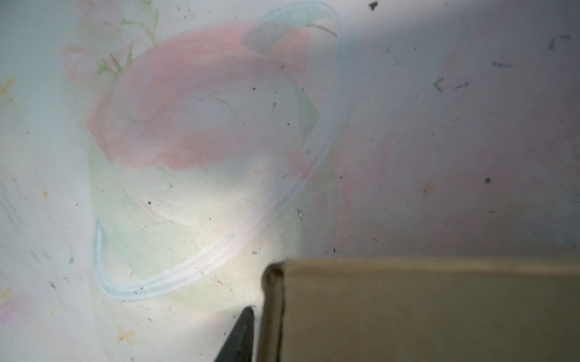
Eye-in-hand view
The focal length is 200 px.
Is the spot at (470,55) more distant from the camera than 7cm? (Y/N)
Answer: Y
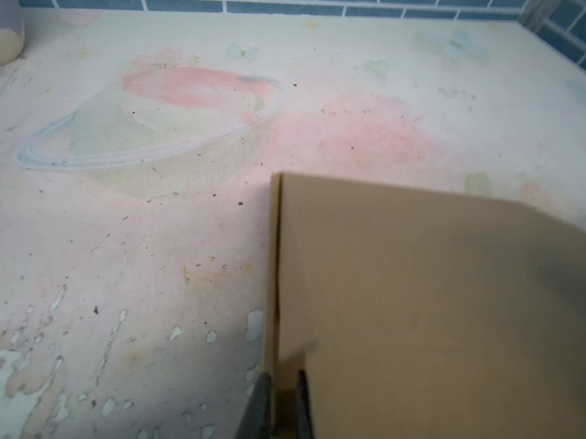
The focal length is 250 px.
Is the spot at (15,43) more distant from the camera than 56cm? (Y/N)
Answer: N
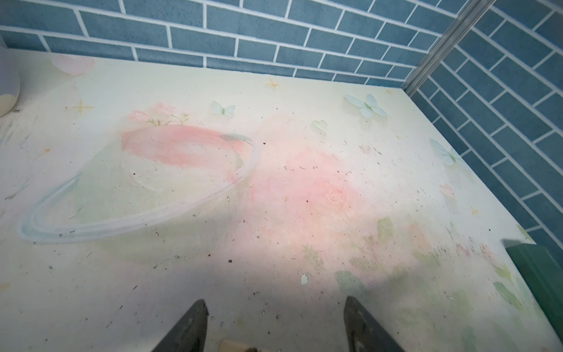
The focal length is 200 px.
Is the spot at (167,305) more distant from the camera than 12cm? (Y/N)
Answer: Y
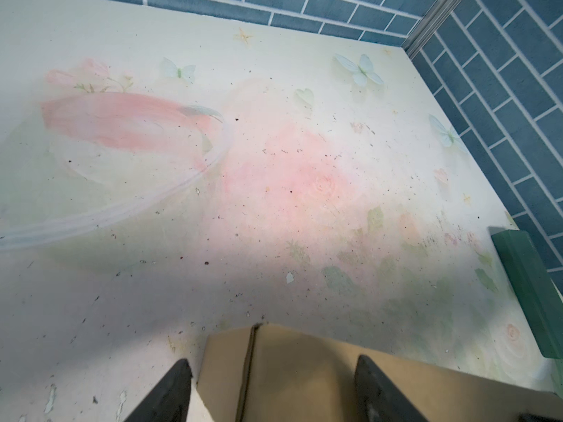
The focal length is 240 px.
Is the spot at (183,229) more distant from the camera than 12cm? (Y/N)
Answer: Y
